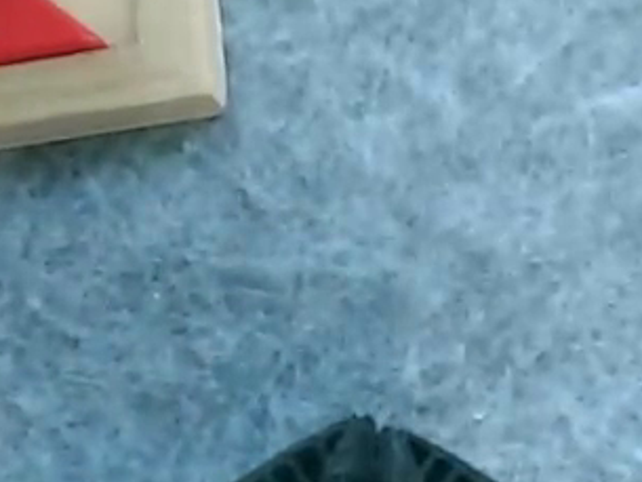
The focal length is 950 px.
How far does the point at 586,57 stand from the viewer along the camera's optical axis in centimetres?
13.5

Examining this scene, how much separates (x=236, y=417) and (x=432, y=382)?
0.028 metres

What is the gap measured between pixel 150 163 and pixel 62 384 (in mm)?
35

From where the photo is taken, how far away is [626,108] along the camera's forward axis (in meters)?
0.133

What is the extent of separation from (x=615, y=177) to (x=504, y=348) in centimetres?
2.9

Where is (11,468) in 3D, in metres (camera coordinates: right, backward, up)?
(-0.044, -0.143, -0.033)

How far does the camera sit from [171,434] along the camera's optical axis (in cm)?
13.9

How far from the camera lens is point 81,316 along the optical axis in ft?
0.474

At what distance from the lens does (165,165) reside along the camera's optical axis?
0.480ft

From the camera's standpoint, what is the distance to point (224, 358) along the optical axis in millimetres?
139

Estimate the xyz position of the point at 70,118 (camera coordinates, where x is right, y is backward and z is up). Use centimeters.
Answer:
(-3.6, -14.3, 1.7)

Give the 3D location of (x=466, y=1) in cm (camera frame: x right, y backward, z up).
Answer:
(2.1, -14.0, 3.6)

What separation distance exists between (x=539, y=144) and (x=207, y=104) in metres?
0.048

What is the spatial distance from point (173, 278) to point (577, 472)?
64 millimetres

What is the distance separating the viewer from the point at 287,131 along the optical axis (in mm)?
143

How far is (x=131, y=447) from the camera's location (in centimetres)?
14.0

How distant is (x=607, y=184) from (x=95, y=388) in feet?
0.260

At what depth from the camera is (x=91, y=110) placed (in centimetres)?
14.2
